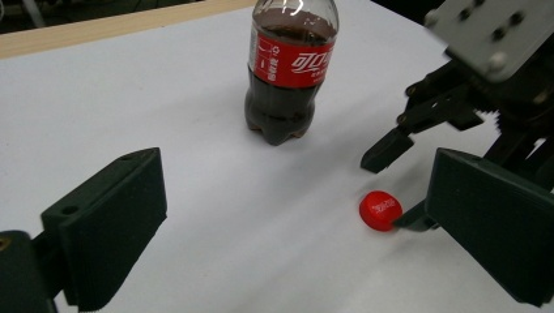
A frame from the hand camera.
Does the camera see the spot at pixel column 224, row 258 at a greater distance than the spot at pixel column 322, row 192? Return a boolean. false
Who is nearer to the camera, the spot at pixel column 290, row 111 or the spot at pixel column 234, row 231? the spot at pixel column 234, row 231
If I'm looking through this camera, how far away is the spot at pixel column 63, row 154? about 0.217 m
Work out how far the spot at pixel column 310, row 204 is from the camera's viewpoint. about 0.219 m
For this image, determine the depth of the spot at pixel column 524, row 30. about 0.124 m
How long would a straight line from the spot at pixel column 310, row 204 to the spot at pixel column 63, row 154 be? about 0.195 m
